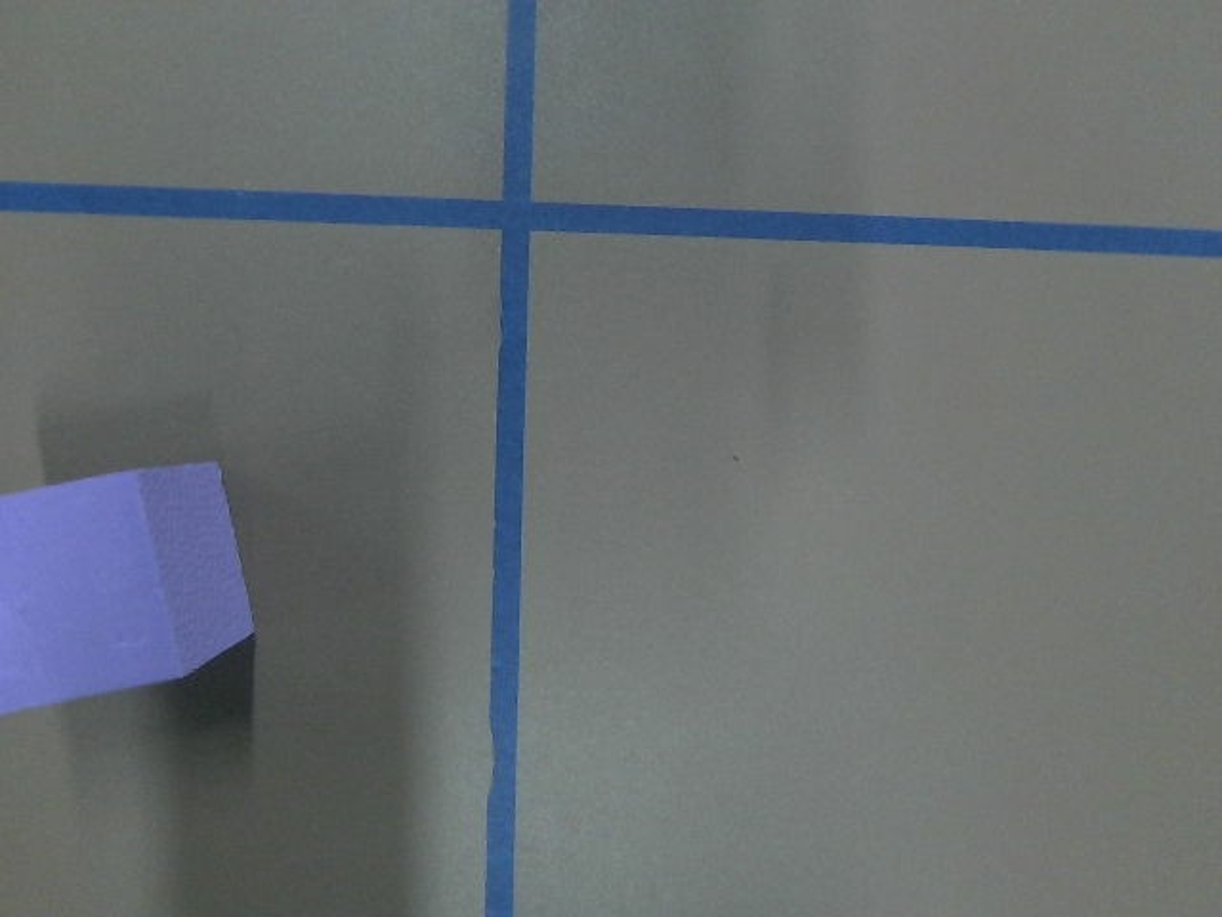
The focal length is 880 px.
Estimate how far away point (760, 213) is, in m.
0.318
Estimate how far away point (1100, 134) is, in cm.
32.5
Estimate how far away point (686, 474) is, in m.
0.319
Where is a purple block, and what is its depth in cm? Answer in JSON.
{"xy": [117, 583], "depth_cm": 24.9}
